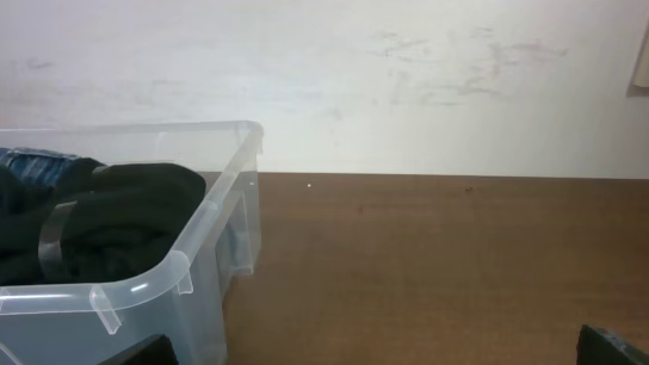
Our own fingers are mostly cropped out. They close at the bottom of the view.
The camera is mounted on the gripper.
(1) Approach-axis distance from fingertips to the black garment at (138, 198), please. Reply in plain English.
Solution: Roughly 204 millimetres ahead of the tips.
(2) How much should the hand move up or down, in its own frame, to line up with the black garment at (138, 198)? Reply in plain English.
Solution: Shift 43 millimetres down.
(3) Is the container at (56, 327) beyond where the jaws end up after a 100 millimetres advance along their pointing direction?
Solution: No.
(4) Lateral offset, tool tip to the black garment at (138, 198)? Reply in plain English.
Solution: Just about 172 millimetres to the left.
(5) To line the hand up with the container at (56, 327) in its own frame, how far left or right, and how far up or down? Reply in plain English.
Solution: Move the gripper 160 millimetres to the left and 67 millimetres down.
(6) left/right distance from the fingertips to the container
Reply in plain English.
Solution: Just about 160 millimetres to the left.
